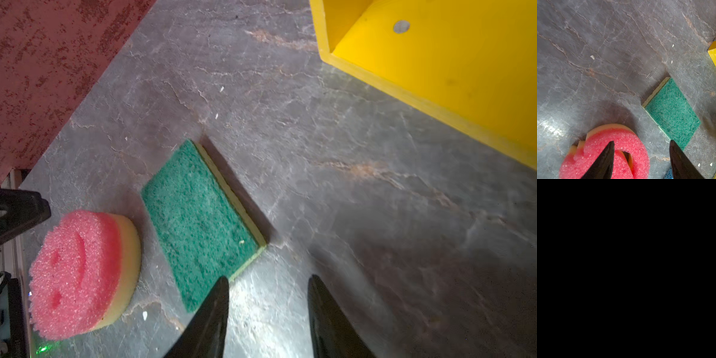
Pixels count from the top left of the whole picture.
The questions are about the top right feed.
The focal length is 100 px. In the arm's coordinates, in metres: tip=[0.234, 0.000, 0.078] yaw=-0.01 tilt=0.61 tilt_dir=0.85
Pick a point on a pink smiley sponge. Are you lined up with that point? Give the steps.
Pink smiley sponge: at (591, 151)
Spot straight below the gripper: (628, 130)
Offset right in the image ≈ -0.043 m
Offset up in the image ≈ -0.011 m
Image right, in the arm's axes = (cos(yaw), sin(yaw)) = (cos(-0.01), sin(-0.01)) = (1.000, -0.010)
Image up, in the arm's axes = (-sin(yaw), cos(yaw)) = (0.010, 1.000)
Move = offset right * image right + offset up * image up = -0.043 * (1.000, -0.010) + (-0.011) * (0.010, 1.000) = (-0.043, -0.011) m
Target = tip + move = (0.234, 0.000) + (-0.043, -0.011) = (0.191, -0.011) m
Distance to move = sqrt((-0.043)^2 + (-0.011)^2) = 0.044 m
Lined up (within 0.02 m)? 0.044 >= 0.02, so no
